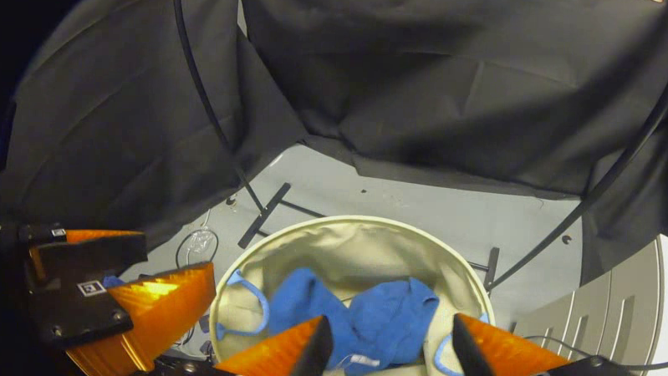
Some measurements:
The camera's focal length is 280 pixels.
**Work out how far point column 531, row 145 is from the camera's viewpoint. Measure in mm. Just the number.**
722

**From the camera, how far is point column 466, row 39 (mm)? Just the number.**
599

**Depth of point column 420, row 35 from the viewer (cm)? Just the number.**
65.1

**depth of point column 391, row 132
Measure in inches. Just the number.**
36.8

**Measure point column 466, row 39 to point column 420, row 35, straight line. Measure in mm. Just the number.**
138

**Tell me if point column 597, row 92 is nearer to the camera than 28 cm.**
no

